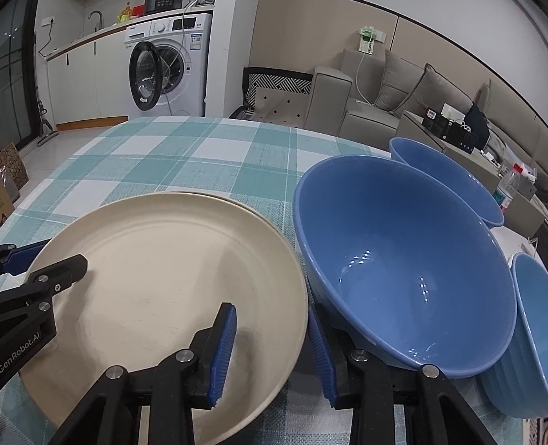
**Which lies at a shorter distance from the camera: the spot at (198, 210) or the spot at (357, 95)?
Options: the spot at (357, 95) | the spot at (198, 210)**
the spot at (198, 210)

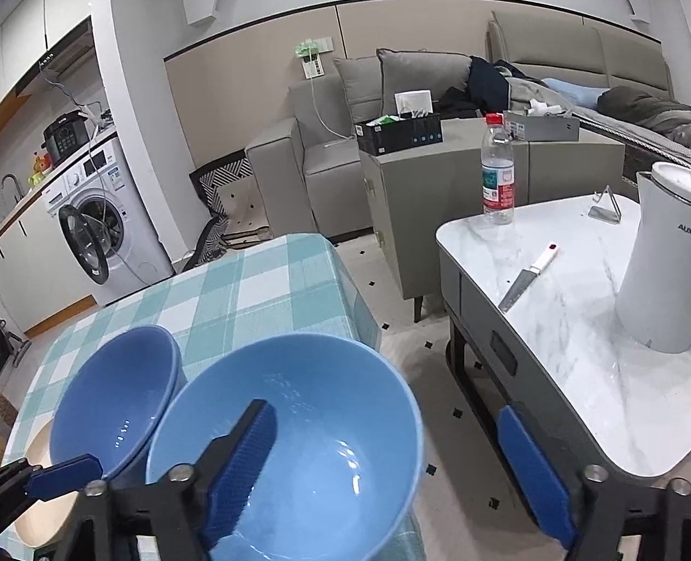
**Which lies at a shorter distance from the camera: the spot at (203, 145) or the spot at (255, 159)?
Options: the spot at (255, 159) | the spot at (203, 145)**
the spot at (255, 159)

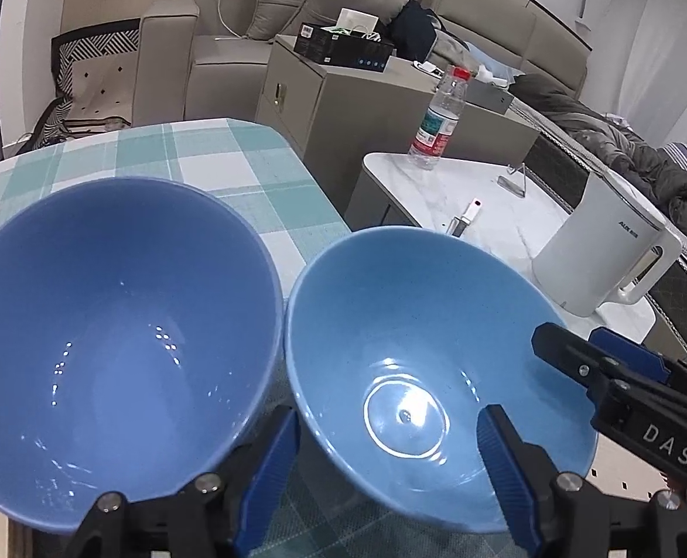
**Which lies at a shorter distance from the camera: the spot at (604, 137) or the spot at (150, 479)?
Options: the spot at (150, 479) | the spot at (604, 137)**
the spot at (150, 479)

